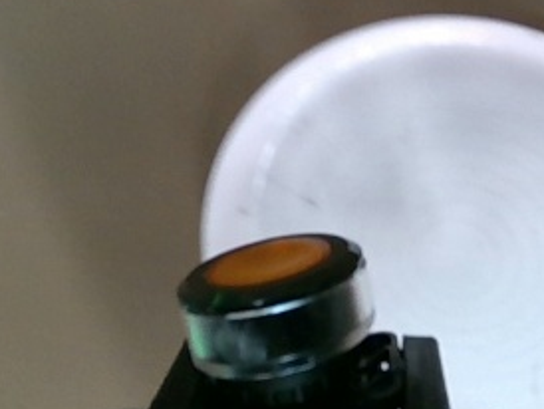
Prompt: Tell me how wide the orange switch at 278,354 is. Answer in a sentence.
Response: The span of the orange switch at 278,354 from edge to edge is 32 millimeters.

